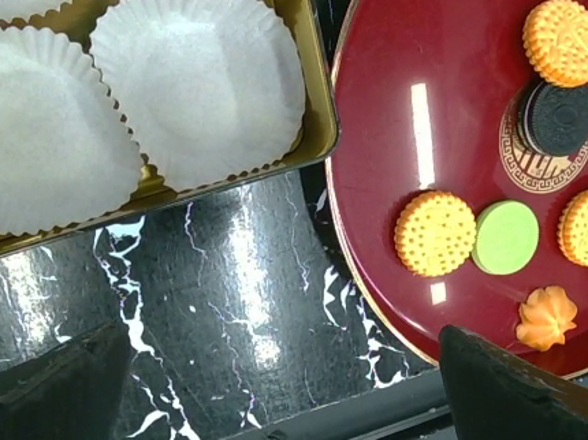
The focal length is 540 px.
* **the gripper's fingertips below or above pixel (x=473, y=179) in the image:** below
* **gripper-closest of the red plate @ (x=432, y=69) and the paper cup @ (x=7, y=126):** paper cup
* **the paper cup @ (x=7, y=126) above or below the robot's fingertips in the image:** above
